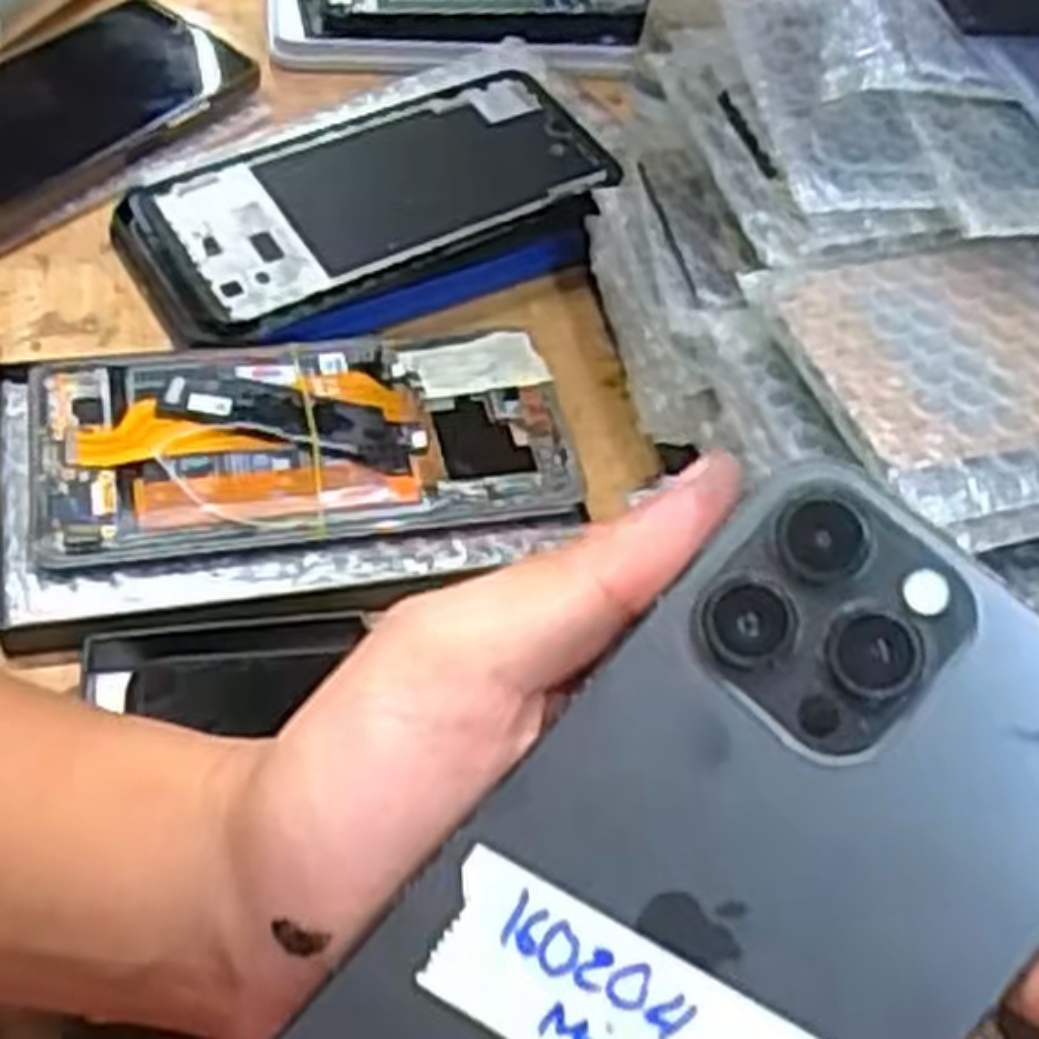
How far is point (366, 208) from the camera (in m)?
0.497
